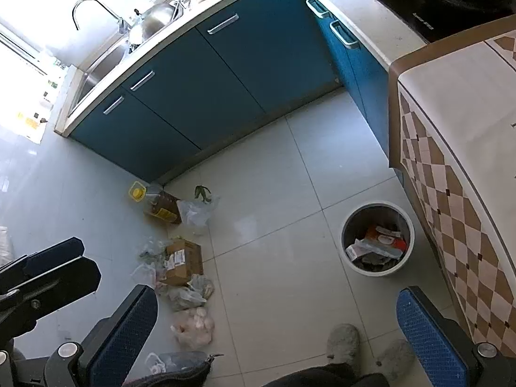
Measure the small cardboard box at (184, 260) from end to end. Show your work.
Real size ≈ 22.0 cm
Edges: (184, 239), (184, 285)
Size in the image = 285 − 239 = 46 px
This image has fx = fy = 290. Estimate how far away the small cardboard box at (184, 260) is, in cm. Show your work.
Distance = focal length × real size / size in the image = 290 × 22.0 / 46 = 138.7 cm
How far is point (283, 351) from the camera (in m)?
1.102
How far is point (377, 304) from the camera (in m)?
1.022
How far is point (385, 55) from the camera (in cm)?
46.6
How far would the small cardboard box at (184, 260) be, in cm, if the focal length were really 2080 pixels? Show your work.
Distance = focal length × real size / size in the image = 2080 × 22.0 / 46 = 994.8 cm
